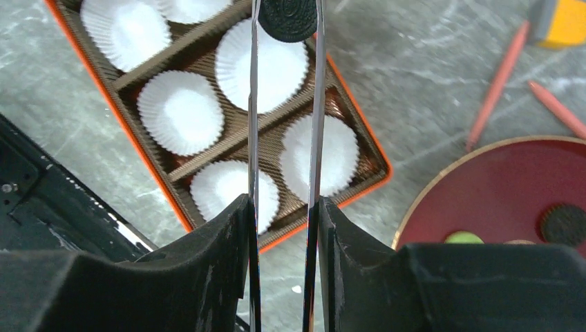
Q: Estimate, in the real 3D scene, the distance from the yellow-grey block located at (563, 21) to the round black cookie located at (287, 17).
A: 28.8cm
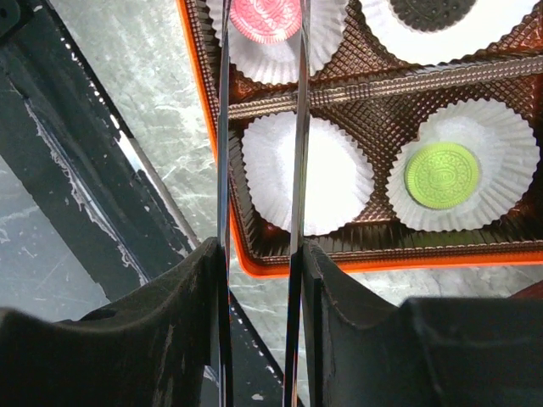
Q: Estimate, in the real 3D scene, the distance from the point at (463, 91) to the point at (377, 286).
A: 15.8cm
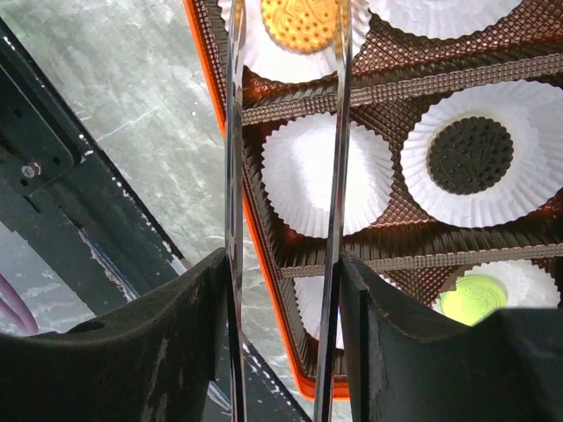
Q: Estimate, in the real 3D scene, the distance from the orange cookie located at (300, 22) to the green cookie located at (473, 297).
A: 22.2cm
